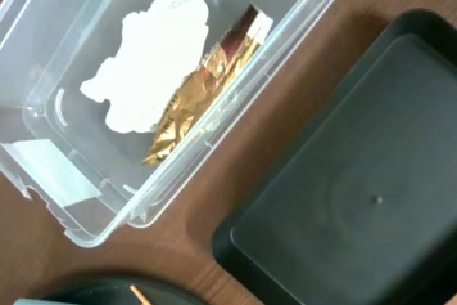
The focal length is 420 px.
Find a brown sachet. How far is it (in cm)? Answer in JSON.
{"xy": [226, 61], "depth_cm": 36.3}
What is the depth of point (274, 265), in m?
0.419
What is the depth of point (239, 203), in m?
0.411
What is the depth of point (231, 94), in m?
0.337
